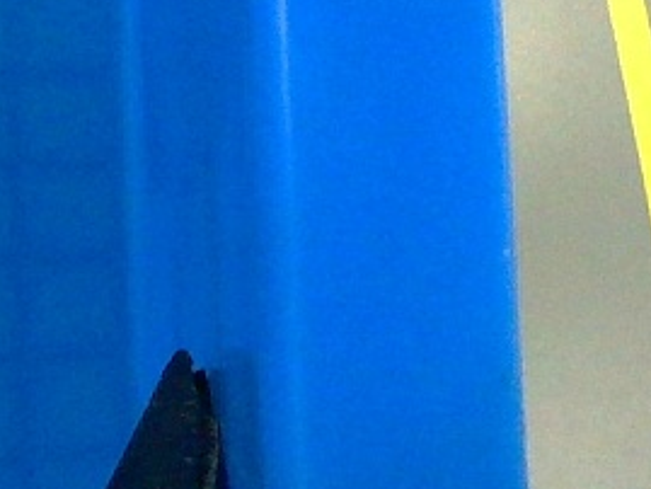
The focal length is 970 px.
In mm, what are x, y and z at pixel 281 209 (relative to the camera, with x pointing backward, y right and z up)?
(-65, -3, 2)

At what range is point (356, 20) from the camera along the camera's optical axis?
0.06 meters

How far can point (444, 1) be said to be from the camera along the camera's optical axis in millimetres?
65

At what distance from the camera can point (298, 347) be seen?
0.06 m

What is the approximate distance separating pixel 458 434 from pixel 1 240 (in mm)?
171

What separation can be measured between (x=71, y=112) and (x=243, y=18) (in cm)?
15.7

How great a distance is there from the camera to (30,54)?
0.710ft

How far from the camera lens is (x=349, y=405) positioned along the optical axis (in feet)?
0.21

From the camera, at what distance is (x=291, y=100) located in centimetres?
6.4

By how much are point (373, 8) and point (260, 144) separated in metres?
0.01

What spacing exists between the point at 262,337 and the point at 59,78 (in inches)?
6.49

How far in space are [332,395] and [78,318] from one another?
17.1cm

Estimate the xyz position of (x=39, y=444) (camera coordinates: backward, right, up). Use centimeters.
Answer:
(-22.4, -6.7, -4.6)

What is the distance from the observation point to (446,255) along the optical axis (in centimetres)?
6.6

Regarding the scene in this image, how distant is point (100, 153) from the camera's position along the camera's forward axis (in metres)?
0.22

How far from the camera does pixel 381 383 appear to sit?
0.213ft

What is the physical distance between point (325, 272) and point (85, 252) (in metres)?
0.17

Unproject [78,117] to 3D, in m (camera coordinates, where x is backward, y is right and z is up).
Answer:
(-0.217, -0.057, 0.029)
